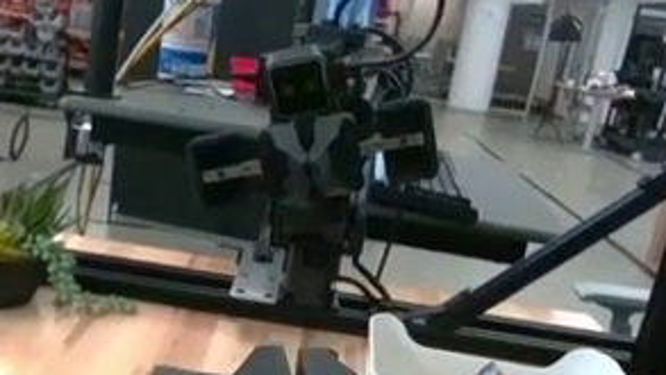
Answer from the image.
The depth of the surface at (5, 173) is 3.10 m.
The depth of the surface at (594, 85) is 3.78 m.
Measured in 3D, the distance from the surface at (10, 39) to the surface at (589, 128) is 3.01 m.
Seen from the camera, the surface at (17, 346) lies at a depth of 0.53 m.
